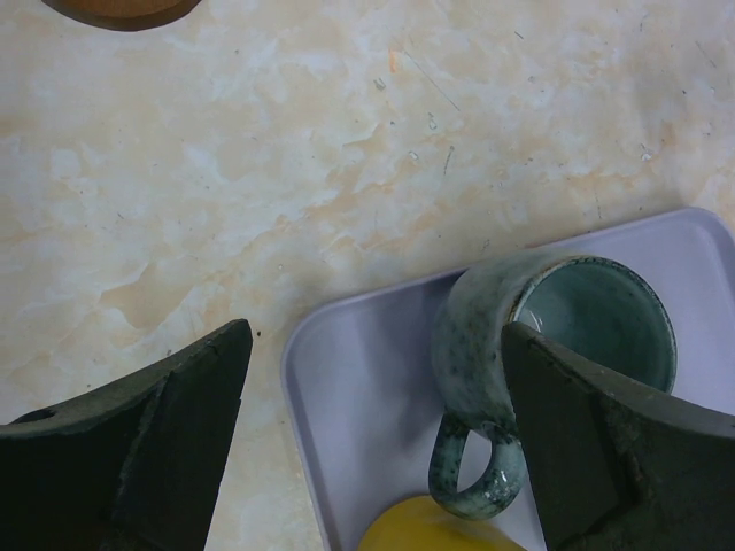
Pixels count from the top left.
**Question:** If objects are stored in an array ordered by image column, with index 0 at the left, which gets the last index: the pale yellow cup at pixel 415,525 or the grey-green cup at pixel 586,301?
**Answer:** the grey-green cup

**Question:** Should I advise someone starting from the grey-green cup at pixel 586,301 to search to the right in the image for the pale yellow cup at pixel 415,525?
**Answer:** no

